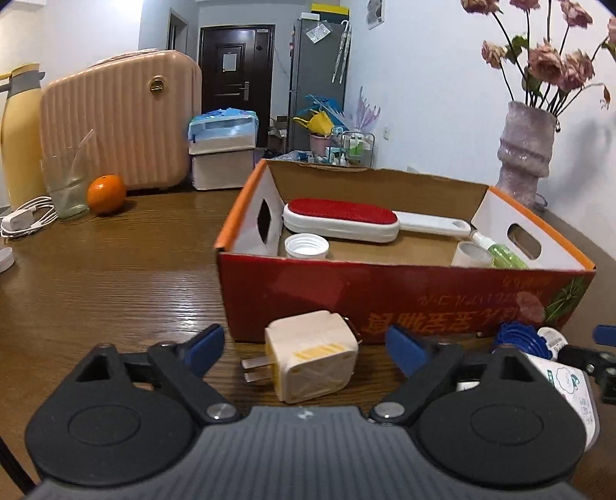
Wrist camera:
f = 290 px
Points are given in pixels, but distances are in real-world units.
dist the spot at pixel (169, 357) to the spot at pixel (181, 44): 431.0 centimetres.
the spot at pixel (181, 44) depth value: 281.9 centimetres.
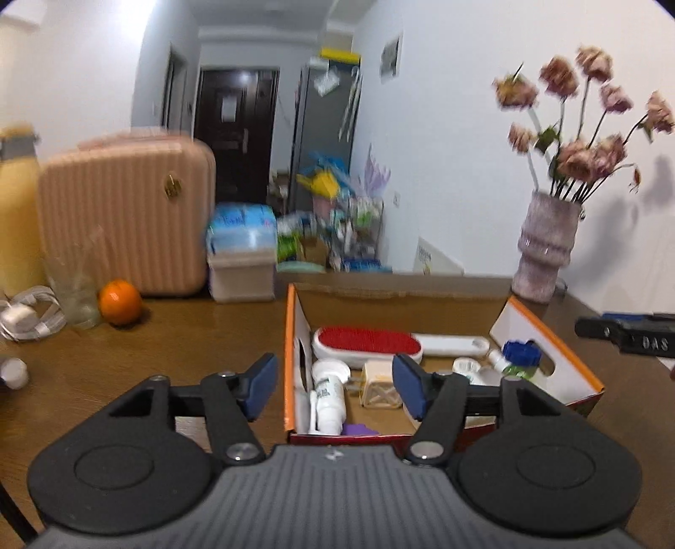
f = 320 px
dist the spot at pixel (260, 50) to the spot at pixel (350, 32): 155.4 centimetres.
the spot at pixel (296, 410) depth value: 21.0 centimetres.
